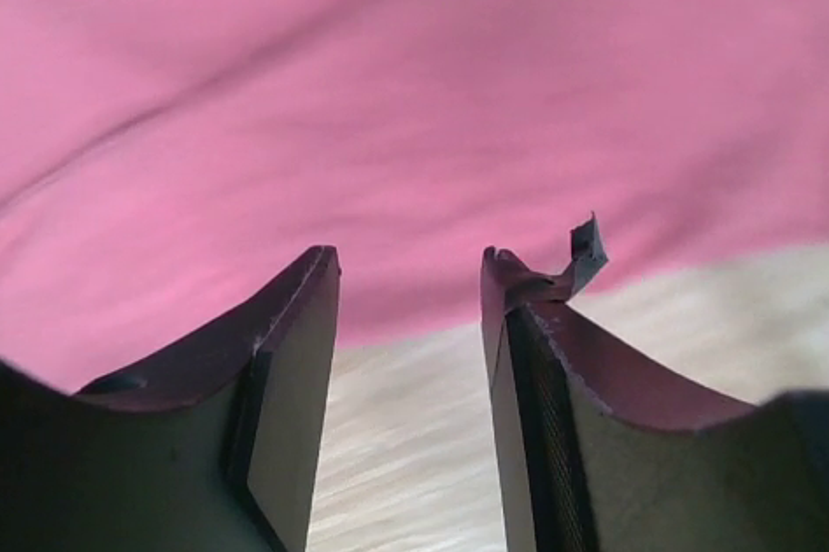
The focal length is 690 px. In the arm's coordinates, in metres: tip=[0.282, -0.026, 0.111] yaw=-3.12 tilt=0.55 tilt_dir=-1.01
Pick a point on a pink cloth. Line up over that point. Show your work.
Pink cloth: at (204, 14)
Where the gripper would land: (503, 115)
Gap right in the picture ≈ -0.116 m
Gap up in the picture ≈ 0.028 m
Picture right, in the arm's axes = (cos(yaw), sin(yaw)) = (cos(-3.12), sin(-3.12)) = (-1.000, -0.022)
Picture up, in the arm's axes = (-sin(yaw), cos(yaw)) = (0.022, -1.000)
Move = gap right × picture right + gap up × picture up = -0.116 × (-1.000, -0.022) + 0.028 × (0.022, -1.000) = (0.117, -0.025) m
New position = tip + move = (0.282, -0.026) + (0.117, -0.025) = (0.399, -0.051) m
Length of the move = √(0.117² + (-0.025)²) = 0.120 m
Lined up before the move (within 0.02 m)? 0.120 ≥ 0.02, so no
